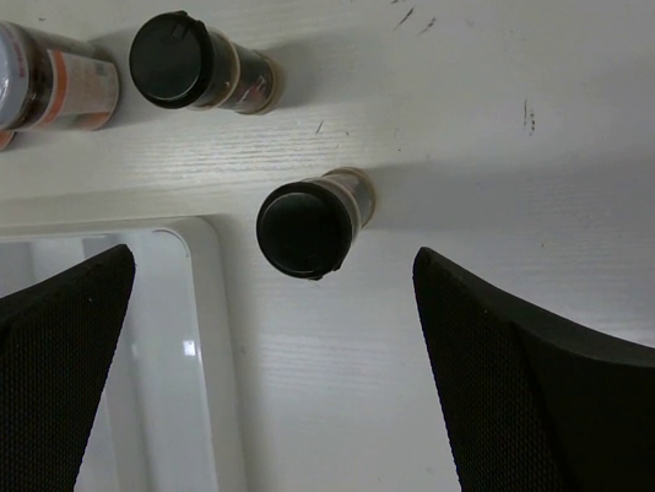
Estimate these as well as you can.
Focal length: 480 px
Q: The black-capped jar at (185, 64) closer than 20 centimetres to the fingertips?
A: Yes
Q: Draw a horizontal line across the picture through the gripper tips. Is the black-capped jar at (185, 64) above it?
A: Yes
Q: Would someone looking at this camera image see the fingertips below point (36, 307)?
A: No
